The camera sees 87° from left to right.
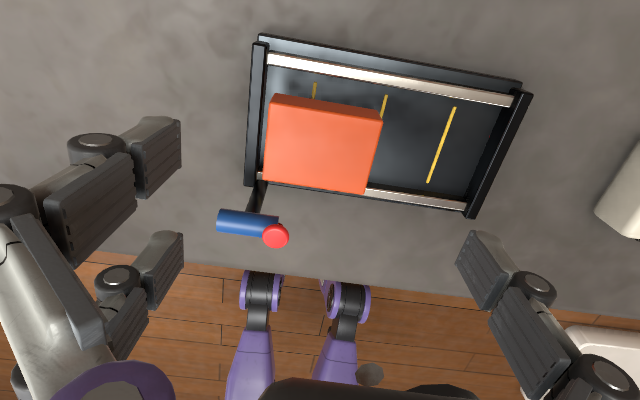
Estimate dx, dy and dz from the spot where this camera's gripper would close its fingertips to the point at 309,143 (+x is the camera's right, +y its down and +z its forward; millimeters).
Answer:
(-10, -51, 88)

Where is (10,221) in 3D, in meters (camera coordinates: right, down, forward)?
(-0.062, 0.004, 0.067)

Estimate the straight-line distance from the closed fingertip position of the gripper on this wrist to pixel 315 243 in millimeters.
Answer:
227

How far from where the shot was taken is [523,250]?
1.256 feet

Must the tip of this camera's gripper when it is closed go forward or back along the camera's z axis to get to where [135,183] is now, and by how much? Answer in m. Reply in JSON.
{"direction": "back", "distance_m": 0.042}

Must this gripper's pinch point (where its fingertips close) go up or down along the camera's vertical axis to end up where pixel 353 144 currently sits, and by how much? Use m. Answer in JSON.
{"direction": "up", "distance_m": 0.051}

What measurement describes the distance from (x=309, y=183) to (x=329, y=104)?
60 millimetres

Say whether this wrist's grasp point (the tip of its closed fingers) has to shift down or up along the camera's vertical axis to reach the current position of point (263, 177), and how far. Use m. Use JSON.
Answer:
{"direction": "up", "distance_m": 0.028}

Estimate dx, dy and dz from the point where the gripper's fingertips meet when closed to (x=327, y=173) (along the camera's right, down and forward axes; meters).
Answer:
(0.003, -0.031, 0.100)

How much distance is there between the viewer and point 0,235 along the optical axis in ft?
0.208

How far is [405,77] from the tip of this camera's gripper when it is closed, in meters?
0.166

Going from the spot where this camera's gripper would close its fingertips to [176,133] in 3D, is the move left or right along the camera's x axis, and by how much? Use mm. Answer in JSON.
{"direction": "left", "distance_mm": 57}

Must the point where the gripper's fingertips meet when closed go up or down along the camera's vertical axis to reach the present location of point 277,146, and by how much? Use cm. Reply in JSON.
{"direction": "up", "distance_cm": 4.9}

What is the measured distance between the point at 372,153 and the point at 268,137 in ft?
0.248

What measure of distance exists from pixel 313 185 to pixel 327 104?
0.061 meters

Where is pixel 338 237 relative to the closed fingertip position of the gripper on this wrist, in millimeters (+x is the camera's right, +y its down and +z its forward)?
(18, 30, 220)

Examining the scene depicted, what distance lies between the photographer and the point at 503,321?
0.398 feet

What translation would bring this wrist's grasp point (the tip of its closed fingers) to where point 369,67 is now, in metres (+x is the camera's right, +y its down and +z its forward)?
(0.037, -0.118, 0.119)

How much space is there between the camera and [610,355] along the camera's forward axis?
1606 millimetres

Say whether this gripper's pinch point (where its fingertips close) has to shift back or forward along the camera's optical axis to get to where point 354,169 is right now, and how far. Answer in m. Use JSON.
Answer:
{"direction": "forward", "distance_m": 0.098}
